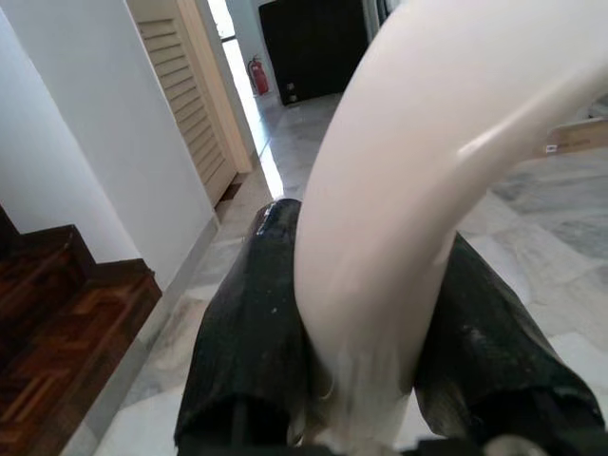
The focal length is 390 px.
Query: How far does the camera sit from the spot at (390, 429)? Use a full sentence.
Result: The spot at (390, 429) is at a depth of 7.9 centimetres.
Query: Estimate the true distance between the spot at (382, 222) and the spot at (429, 145). Reply in plain English.
Result: Straight-line distance, the spot at (382, 222) to the spot at (429, 145): 1.6 centimetres.
Query: Not the pixel distance, the real one: how far is the spot at (313, 381) from the spot at (388, 389)? Use a full sentence.
Result: A straight line from the spot at (313, 381) to the spot at (388, 389) would be 1.5 centimetres long.
Query: What depth does the camera see the spot at (313, 381) at? Use a full sentence.
Result: The camera's distance to the spot at (313, 381) comes out to 6.4 centimetres.
Query: So how far away from us is the spot at (484, 152) in this picture? Use a full sentence.
Result: Looking through the camera, the spot at (484, 152) is about 6.3 centimetres away.
